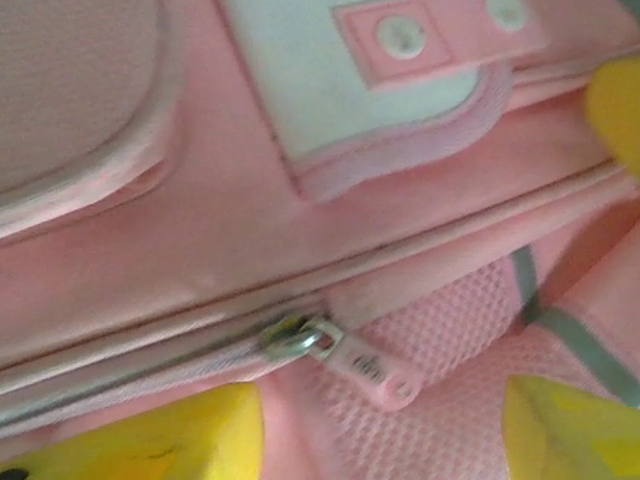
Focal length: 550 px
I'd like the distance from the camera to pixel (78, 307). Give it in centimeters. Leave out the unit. 11.9
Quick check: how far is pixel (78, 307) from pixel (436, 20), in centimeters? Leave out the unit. 11.0
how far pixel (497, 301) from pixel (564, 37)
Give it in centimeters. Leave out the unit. 8.2
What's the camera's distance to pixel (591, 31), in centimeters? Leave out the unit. 15.8
